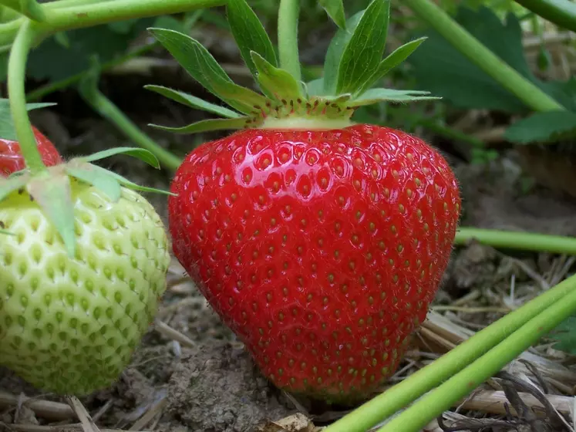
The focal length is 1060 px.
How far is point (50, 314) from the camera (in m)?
0.140
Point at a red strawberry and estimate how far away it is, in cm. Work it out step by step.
Pixel: (317, 248)
Edges: (176, 176), (428, 303)
Span in pixels = √((428 - 176)² + (303 - 176)²) = 282 px
Real span ≈ 4.0 cm
Distance = focal length × real span / span in pixels = 1060 × 4.0 / 282 = 15.0 cm
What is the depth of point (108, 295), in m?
0.142
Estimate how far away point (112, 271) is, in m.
0.142
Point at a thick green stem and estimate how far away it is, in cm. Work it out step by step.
Pixel: (21, 98)
Edges: (25, 21), (32, 172)
Span in pixels = √((32 - 25)² + (172 - 21)²) = 151 px
Real span ≈ 2.0 cm
Distance = focal length × real span / span in pixels = 1060 × 2.0 / 151 = 14.0 cm
